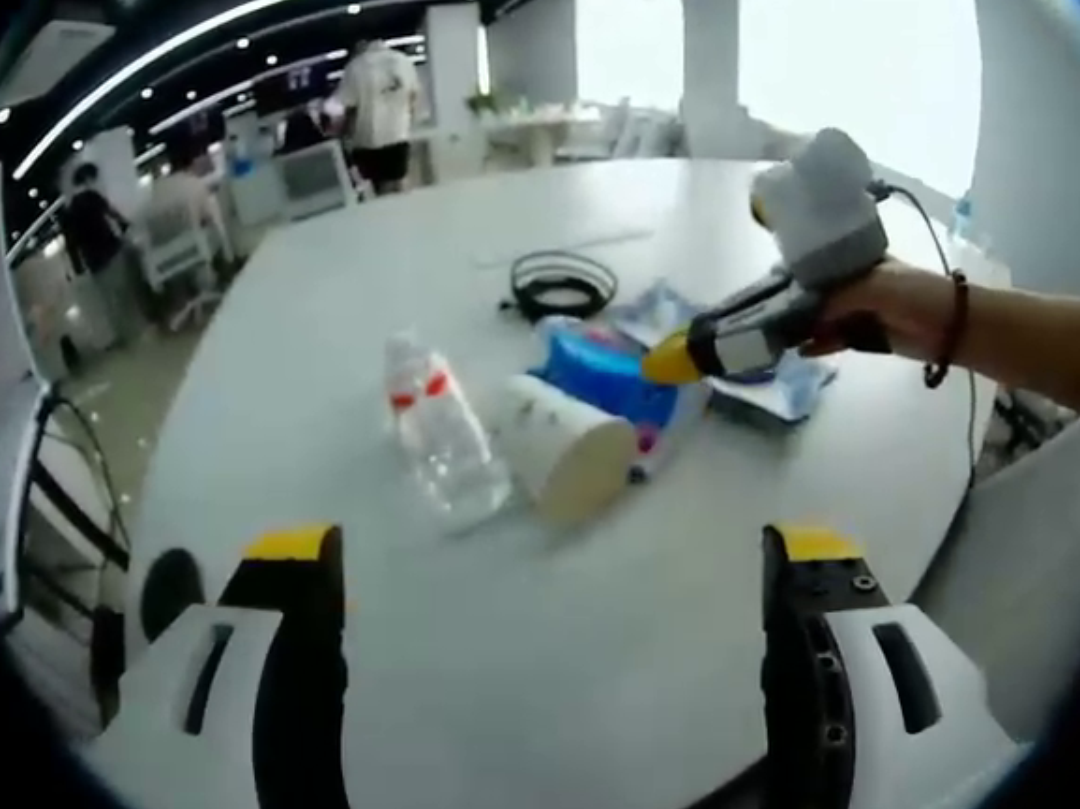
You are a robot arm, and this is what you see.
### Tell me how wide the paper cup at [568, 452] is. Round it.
6 cm

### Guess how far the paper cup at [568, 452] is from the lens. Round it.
20 cm

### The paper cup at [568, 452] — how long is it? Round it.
9 cm

